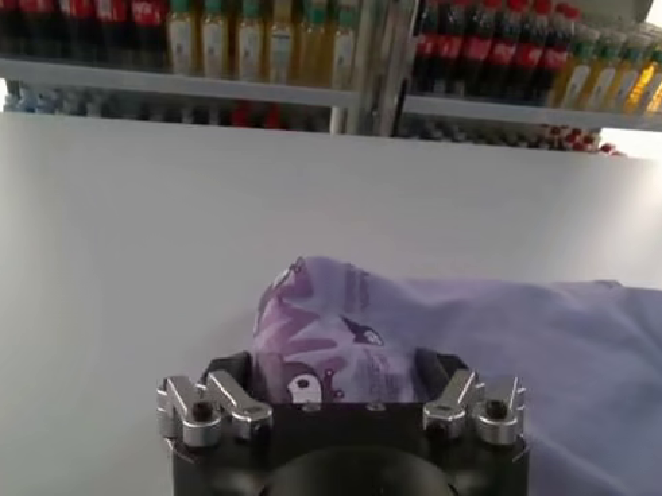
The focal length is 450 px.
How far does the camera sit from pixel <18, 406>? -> 203 mm.
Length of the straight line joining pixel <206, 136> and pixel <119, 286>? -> 273 mm.
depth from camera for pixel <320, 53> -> 1029 mm.
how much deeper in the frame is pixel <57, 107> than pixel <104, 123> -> 583 mm.
